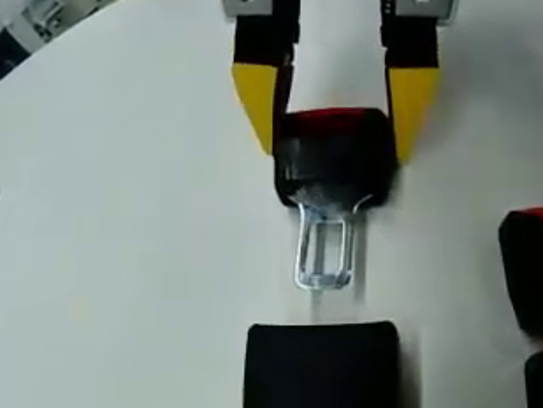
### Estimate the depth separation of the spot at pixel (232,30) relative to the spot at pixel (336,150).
136 mm.

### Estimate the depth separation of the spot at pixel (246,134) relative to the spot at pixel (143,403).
68 mm.

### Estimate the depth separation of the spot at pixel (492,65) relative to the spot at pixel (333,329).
85 mm.

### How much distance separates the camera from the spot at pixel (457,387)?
107 mm.

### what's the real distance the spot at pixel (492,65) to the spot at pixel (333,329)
192 mm.

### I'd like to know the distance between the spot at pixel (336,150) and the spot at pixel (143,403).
137 mm.

